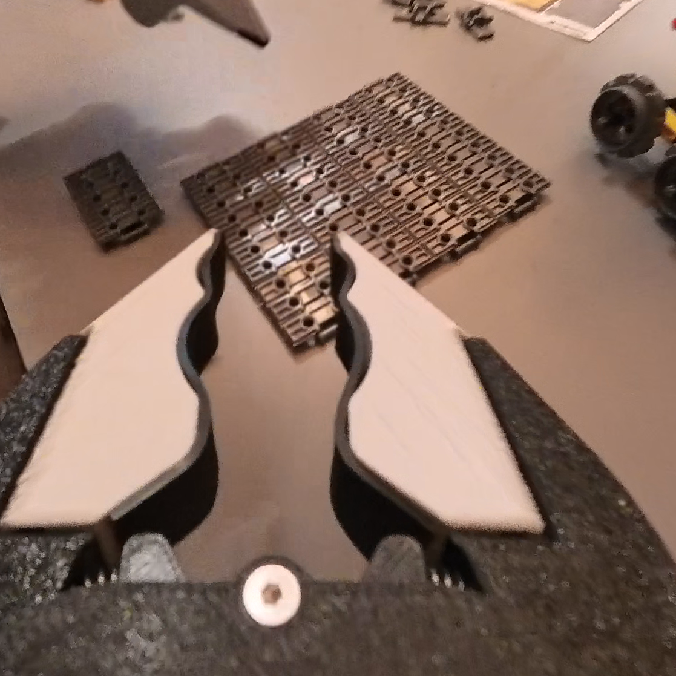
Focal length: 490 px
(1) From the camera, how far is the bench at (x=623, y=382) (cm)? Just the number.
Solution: 20.9
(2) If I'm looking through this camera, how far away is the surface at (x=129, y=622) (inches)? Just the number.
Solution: 2.0
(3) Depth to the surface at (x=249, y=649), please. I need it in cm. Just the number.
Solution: 5.1
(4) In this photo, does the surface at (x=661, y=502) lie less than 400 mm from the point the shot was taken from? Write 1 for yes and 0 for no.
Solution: 1
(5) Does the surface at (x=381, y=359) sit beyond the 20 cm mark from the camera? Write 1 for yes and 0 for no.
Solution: 0
